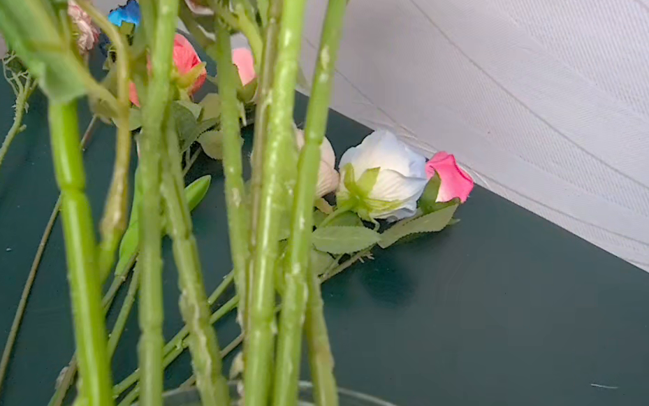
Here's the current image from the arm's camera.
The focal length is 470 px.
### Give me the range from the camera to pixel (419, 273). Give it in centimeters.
41.8 cm

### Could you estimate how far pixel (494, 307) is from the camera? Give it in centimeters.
40.9 cm

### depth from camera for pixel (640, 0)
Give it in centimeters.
43.4 cm

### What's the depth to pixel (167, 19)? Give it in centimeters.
8.1 cm

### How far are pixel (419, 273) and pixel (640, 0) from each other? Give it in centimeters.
27.2 cm

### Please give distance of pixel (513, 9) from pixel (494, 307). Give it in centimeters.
26.5 cm

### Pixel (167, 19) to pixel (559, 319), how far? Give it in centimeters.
41.9 cm

